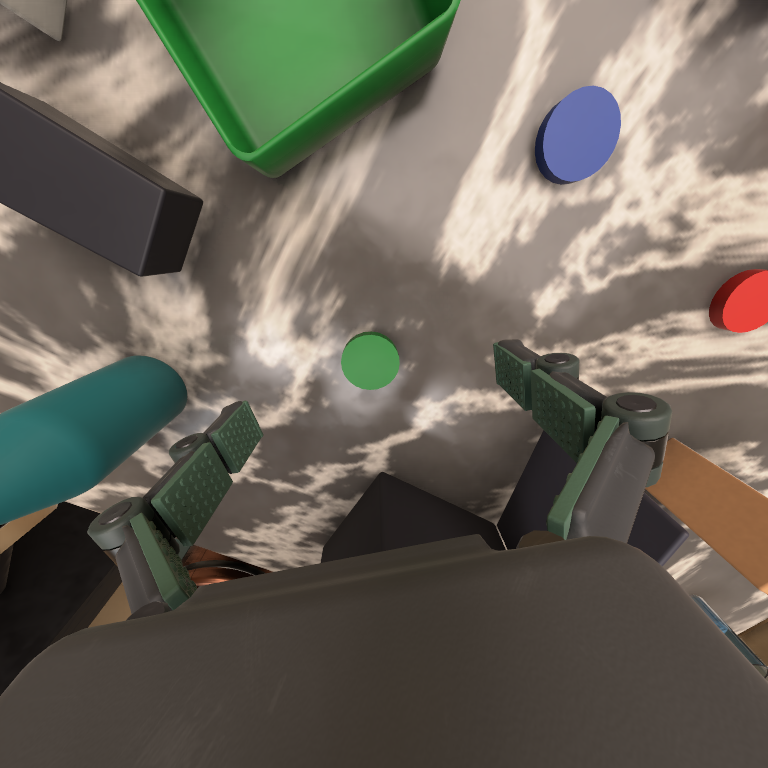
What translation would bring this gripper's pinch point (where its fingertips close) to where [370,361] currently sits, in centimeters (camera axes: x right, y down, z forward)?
(-0.3, -2.1, 5.6)

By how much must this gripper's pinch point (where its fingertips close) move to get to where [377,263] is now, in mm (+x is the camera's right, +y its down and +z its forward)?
(2, -87, 37)

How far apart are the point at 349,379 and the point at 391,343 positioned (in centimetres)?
4.3

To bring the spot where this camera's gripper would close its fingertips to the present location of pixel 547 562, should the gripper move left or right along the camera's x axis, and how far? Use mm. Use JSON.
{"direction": "right", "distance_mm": 28}

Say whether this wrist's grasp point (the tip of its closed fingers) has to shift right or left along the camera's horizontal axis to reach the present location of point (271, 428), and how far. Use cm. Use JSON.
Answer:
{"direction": "left", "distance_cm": 9.0}

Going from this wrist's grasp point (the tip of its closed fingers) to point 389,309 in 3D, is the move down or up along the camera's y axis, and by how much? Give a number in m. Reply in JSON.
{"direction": "up", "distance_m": 0.059}

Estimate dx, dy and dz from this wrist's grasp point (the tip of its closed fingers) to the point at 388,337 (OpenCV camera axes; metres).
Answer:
(0.010, -0.039, 0.059)

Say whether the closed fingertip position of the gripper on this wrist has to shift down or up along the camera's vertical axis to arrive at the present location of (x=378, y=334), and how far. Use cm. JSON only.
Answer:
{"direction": "up", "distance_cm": 4.1}

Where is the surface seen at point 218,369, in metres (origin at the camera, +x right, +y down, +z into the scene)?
(-0.129, -0.011, 0.235)

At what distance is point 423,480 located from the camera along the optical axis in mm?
288

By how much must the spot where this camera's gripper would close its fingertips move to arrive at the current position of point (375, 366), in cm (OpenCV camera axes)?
(0.0, -1.7, 5.7)

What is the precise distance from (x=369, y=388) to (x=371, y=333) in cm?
4.3

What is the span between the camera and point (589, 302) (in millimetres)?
223

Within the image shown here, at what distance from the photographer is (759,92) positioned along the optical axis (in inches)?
6.91

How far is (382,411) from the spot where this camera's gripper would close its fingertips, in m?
0.087

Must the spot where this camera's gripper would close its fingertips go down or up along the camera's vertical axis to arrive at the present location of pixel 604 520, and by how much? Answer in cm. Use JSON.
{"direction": "down", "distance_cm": 2.6}

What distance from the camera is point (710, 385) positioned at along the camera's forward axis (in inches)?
10.03

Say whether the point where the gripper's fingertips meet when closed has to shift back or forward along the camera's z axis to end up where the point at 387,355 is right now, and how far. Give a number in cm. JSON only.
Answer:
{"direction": "forward", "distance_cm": 5.4}

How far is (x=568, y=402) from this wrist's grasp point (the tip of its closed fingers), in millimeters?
98

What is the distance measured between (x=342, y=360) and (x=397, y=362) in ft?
0.135
